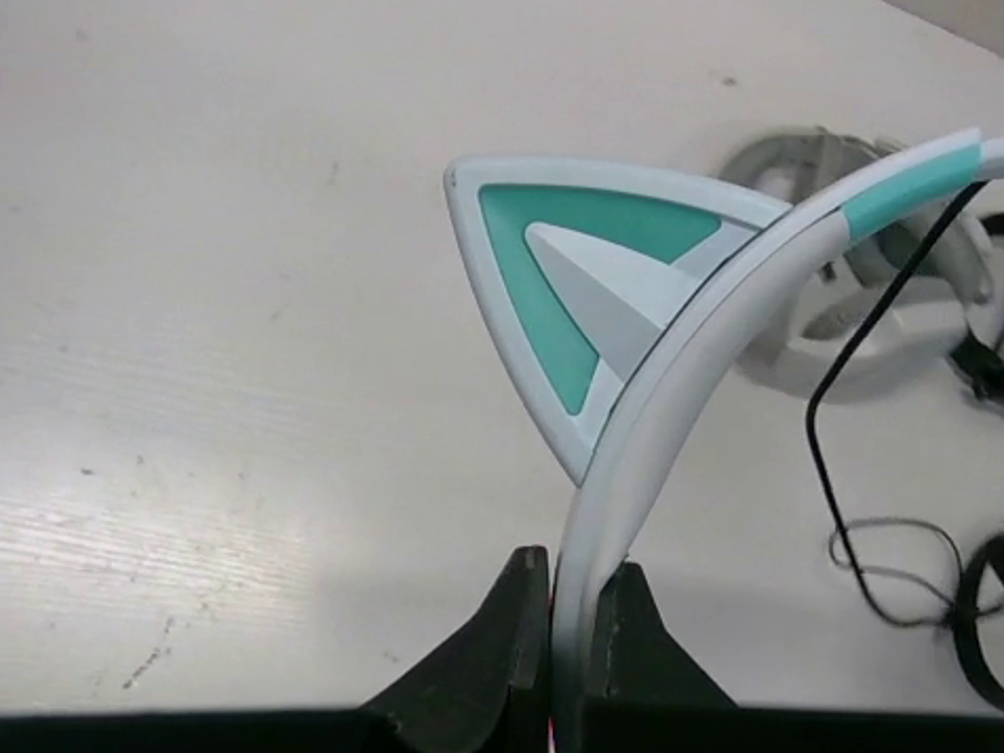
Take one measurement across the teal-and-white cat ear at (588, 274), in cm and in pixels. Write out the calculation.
Actual span: about 4.1 cm
Edges: (449, 170), (663, 331)
Apparent span = sqrt((663 - 449)^2 + (331 - 170)^2) = 268 px
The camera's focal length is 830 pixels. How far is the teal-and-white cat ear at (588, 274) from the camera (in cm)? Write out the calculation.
Distance from the camera = focal length * actual span / apparent span = 830 * 4.1 / 268 = 12.7 cm
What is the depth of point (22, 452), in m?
0.427
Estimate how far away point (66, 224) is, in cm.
45.5
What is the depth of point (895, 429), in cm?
64.4
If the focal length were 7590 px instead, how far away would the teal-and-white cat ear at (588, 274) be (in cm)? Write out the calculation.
Distance from the camera = focal length * actual span / apparent span = 7590 * 4.1 / 268 = 116.1 cm
